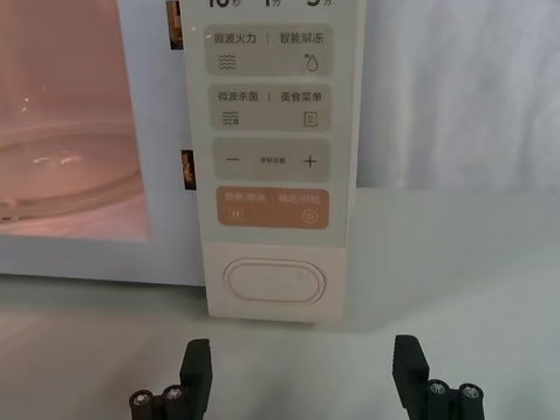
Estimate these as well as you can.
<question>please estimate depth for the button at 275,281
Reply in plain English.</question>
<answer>It's roughly 26.1 centimetres from the lens.</answer>
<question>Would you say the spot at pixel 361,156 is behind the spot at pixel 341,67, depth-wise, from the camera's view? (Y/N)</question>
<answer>Y</answer>
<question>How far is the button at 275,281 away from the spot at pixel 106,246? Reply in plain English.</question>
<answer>It's about 11.5 centimetres.</answer>
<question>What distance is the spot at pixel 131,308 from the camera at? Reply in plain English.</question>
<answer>That's 30.5 centimetres.</answer>
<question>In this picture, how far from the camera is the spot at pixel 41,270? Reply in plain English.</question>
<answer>31.5 centimetres, roughly.</answer>
